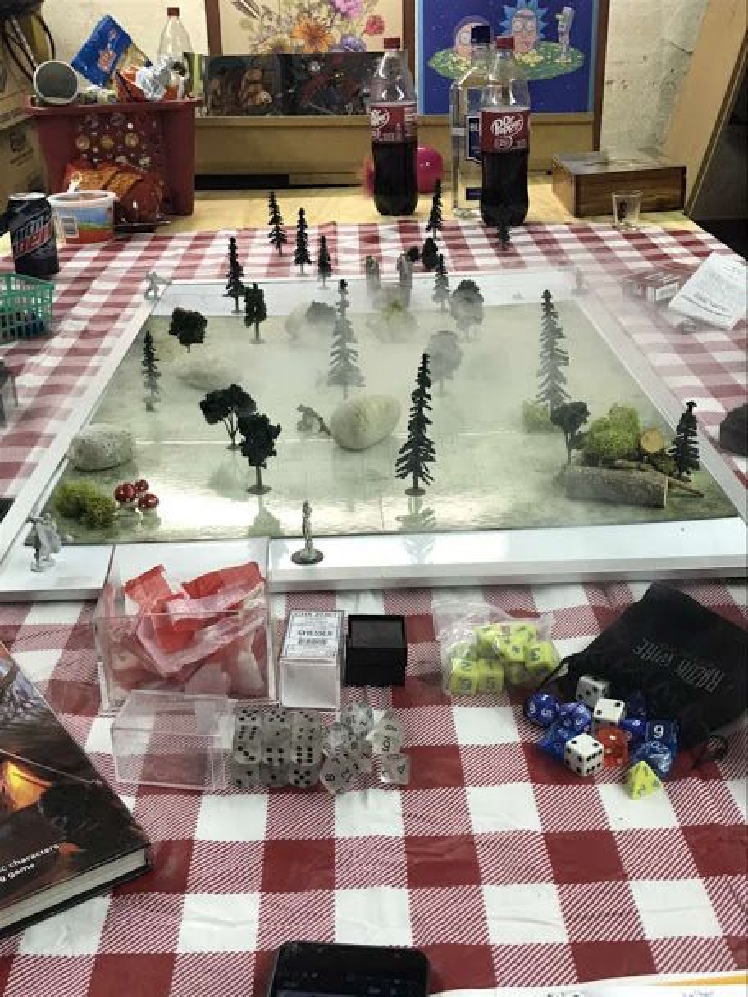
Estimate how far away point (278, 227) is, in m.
1.970
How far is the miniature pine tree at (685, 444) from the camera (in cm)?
104.4
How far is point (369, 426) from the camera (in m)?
1.152
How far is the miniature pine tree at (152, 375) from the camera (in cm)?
134.1
